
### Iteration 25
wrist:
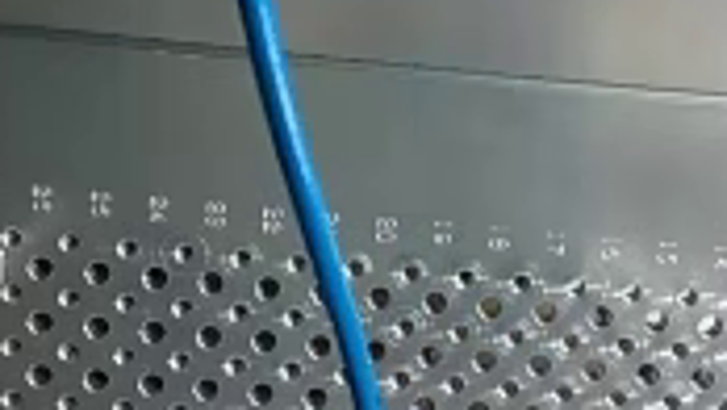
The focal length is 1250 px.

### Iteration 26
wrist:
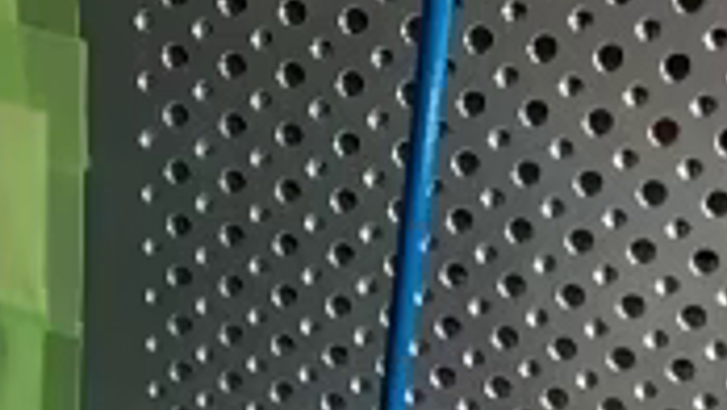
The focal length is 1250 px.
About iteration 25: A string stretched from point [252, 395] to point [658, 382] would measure 0.148 m.

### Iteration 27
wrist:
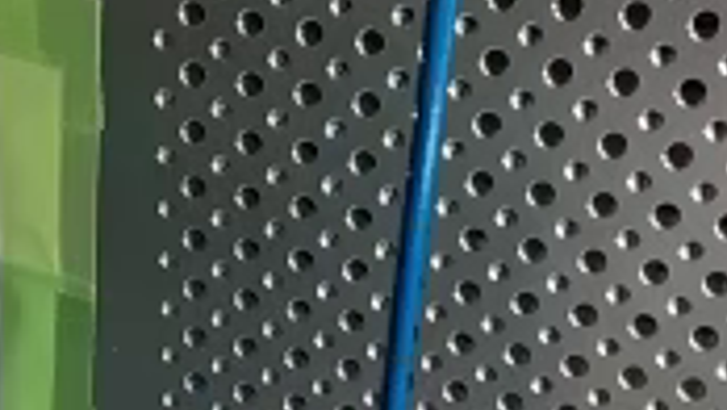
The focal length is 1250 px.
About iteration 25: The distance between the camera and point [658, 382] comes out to 0.452 m.

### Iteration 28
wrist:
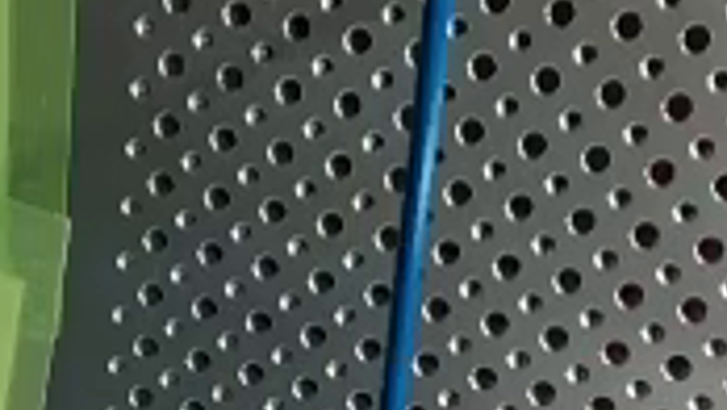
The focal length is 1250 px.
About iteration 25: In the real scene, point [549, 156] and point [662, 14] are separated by 0.059 m, point to point.

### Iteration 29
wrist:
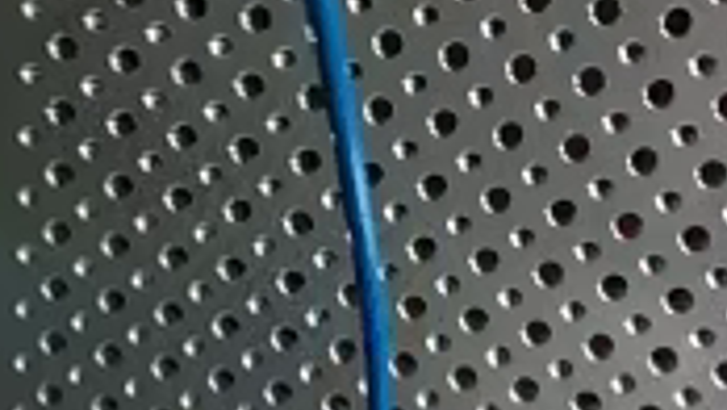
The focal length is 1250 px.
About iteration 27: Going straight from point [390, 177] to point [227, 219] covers 0.065 m.
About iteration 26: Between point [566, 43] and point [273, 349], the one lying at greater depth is point [273, 349].
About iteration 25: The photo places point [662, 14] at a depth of 0.427 m.
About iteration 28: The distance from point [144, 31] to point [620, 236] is 0.167 m.
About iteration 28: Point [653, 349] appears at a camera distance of 0.397 m.
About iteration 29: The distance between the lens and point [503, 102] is 0.375 m.
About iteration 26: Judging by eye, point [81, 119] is 0.443 m from the camera.
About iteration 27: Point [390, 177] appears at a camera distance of 0.420 m.
